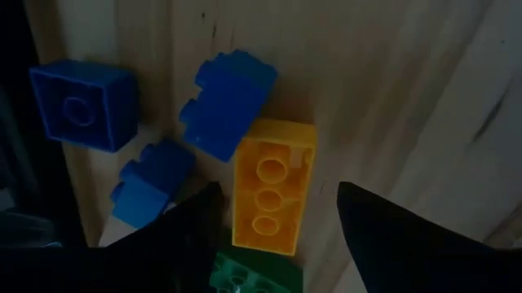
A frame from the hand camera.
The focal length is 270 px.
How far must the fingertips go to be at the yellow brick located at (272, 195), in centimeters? 1.0 centimeters.
